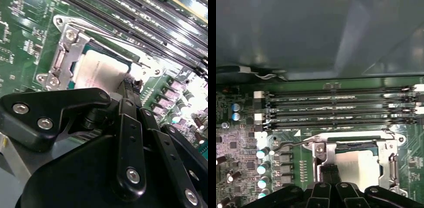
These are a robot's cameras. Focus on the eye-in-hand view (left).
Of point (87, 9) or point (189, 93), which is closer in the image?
point (87, 9)

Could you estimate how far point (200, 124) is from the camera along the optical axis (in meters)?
0.175

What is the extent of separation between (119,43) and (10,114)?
0.345 feet

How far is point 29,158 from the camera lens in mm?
68

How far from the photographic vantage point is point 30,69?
0.534 ft

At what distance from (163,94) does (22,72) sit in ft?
0.444

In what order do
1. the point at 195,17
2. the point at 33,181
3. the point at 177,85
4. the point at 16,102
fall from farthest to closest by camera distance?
the point at 177,85 → the point at 195,17 → the point at 16,102 → the point at 33,181

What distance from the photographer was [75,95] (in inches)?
3.93

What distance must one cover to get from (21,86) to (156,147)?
14.3 centimetres

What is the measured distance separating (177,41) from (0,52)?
6.04 inches

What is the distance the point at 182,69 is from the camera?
0.505 feet

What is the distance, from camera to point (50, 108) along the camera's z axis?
82 mm

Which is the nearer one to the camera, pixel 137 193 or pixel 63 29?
pixel 137 193

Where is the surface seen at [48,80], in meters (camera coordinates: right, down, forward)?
(-0.051, -0.022, 0.162)

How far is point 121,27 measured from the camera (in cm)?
13.7

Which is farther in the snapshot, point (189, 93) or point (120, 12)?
point (189, 93)

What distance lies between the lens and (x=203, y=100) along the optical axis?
0.170 m

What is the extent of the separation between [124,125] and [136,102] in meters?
0.047

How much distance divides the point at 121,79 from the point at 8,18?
103mm

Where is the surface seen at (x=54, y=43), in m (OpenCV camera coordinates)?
(-0.043, -0.052, 0.149)

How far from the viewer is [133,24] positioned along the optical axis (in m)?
0.134

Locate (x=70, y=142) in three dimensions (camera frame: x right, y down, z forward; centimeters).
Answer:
(-3.9, 4.5, 20.6)

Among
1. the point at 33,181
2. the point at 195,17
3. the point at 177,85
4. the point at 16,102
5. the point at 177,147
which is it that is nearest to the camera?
the point at 33,181
